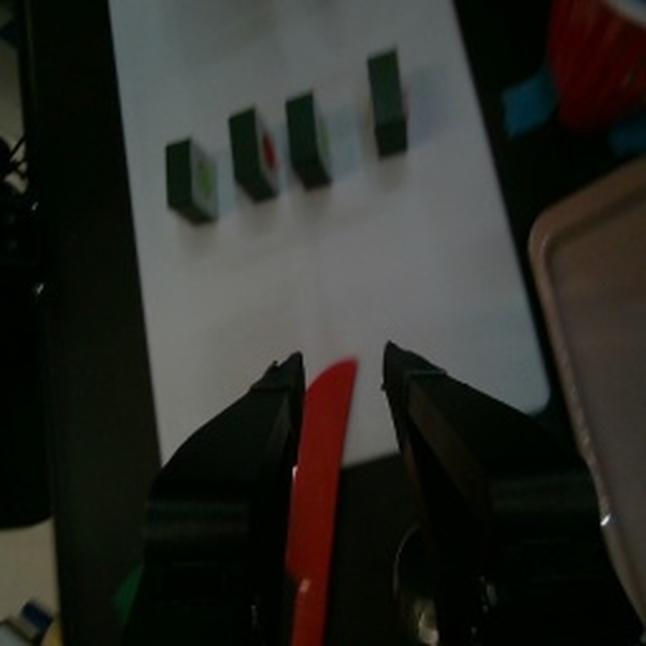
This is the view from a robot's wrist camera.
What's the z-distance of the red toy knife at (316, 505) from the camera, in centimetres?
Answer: Roughly 26.6cm.
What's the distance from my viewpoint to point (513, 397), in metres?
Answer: Roughly 0.242m.
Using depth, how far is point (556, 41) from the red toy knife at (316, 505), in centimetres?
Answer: Roughly 25.5cm.
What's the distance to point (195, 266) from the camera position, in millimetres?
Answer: Roughly 309mm.
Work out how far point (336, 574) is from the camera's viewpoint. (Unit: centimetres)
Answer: Roughly 26.0cm.
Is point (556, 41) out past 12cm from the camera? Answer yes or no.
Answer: Yes.
